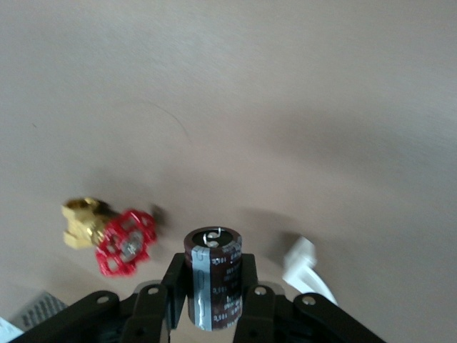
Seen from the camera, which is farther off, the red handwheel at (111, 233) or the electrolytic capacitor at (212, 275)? The red handwheel lies farther out.
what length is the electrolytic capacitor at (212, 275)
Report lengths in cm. My estimate is 5.1 cm.
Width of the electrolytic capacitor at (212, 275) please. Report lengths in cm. I'd estimate 2.4 cm.
